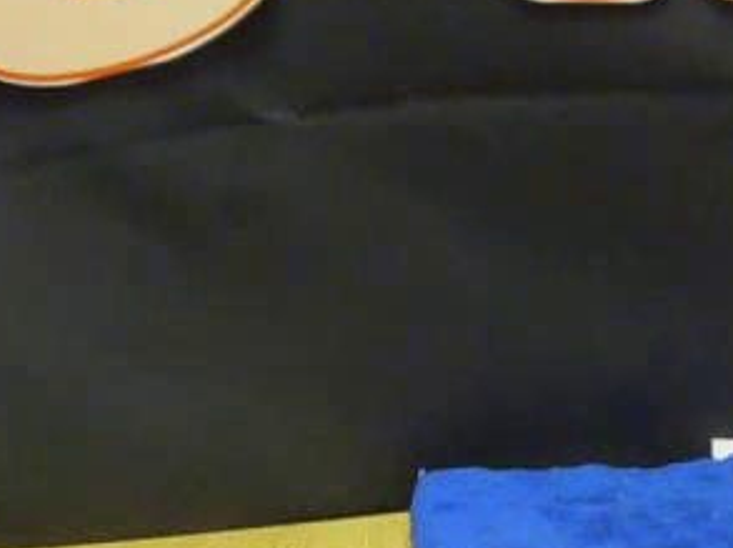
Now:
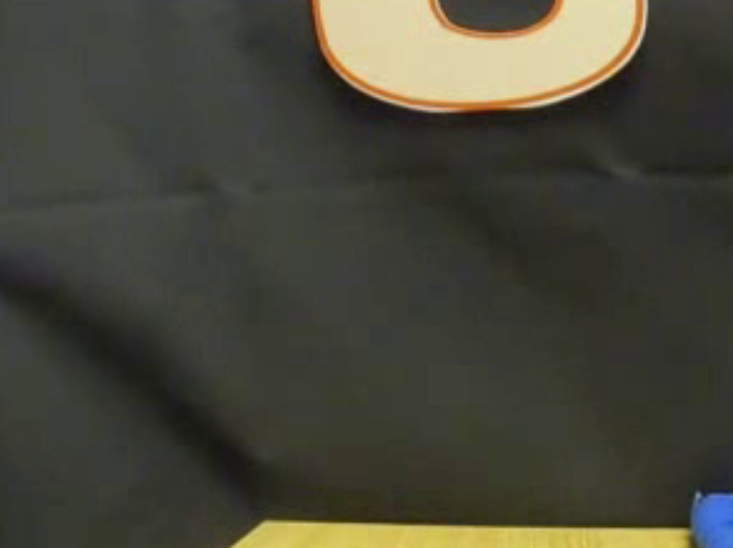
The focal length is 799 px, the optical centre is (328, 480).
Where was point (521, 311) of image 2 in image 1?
[177, 293]
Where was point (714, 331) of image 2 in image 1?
[405, 286]
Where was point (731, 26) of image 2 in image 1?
out of view
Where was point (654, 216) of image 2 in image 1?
[315, 163]
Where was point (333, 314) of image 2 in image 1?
out of view
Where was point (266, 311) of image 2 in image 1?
out of view
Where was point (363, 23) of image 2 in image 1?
out of view
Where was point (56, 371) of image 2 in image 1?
out of view
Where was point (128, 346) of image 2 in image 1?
out of view
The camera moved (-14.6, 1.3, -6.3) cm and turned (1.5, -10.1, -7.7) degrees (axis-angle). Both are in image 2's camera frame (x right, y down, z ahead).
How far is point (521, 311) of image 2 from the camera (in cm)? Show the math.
Match in image 1: (177, 293)
Lens distortion: too large to triangulate
Depth: about 62.1 cm
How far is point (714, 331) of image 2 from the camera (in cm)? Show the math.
Match in image 1: (405, 286)
Lens distortion: too large to triangulate
Depth: about 58.3 cm
